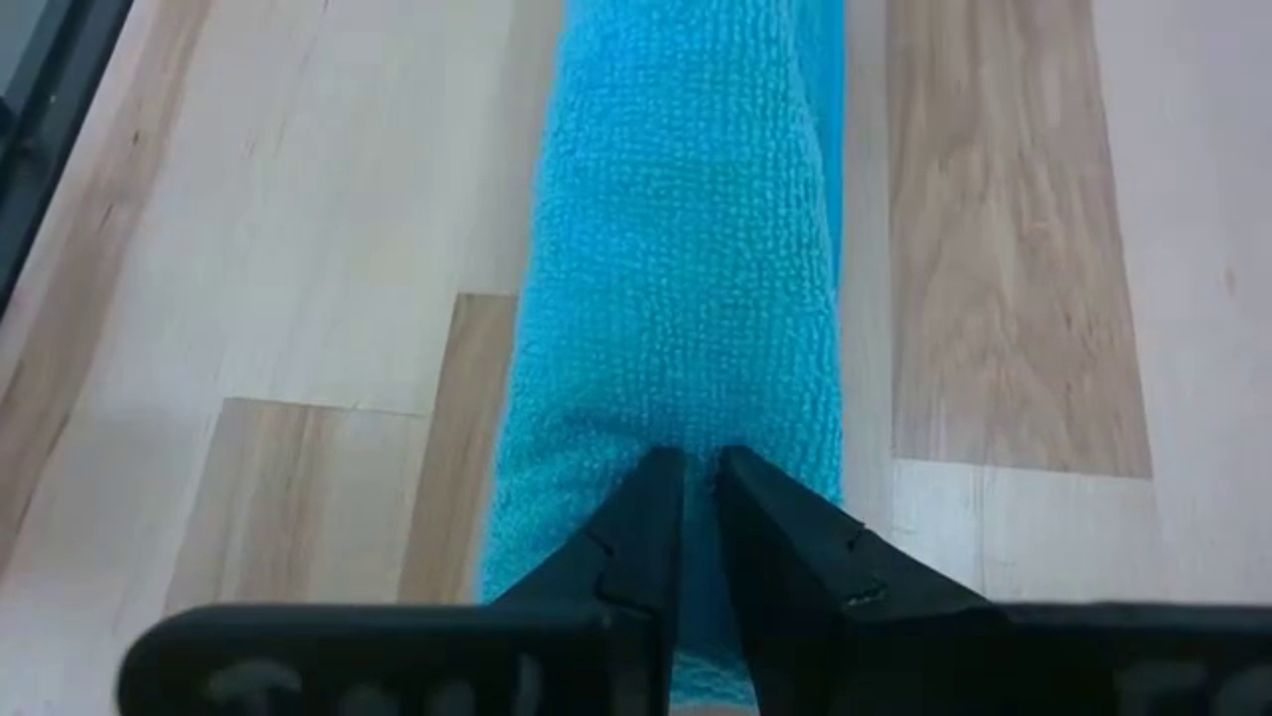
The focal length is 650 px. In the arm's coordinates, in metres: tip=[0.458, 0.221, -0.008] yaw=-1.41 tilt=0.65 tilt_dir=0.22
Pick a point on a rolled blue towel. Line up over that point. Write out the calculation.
Rolled blue towel: at (684, 259)
Where the gripper would land: (692, 477)
Offset right in the picture: about -0.001 m
Offset up in the picture: about 0.038 m
Picture right, in the arm's axes = (cos(yaw), sin(yaw)) = (cos(-1.41), sin(-1.41)) = (0.160, -0.987)
Picture up, in the arm's axes = (-sin(yaw), cos(yaw)) = (0.987, 0.160)
Move = offset right * picture right + offset up * picture up = -0.001 * (0.160, -0.987) + 0.038 * (0.987, 0.160) = (0.037, 0.007) m
Target = tip + move = (0.458, 0.221) + (0.037, 0.007) = (0.495, 0.228) m
Length of the move = sqrt(0.037^2 + 0.007^2) = 0.038 m
Lined up before the move (within 0.02 m)? 0.038 >= 0.02, so no
